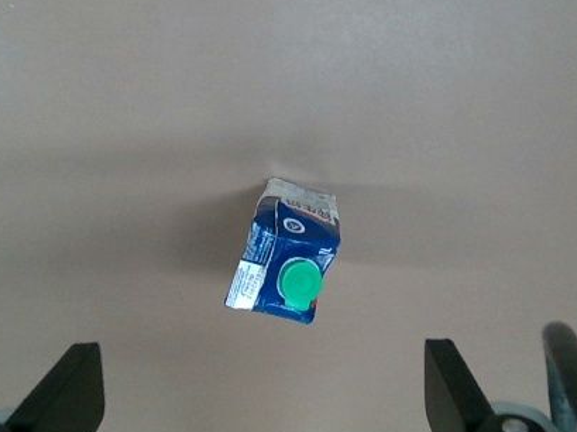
the green round cap lateral offset from jaws: Right: 1.4 cm.
the green round cap range from camera: 39.8 cm.
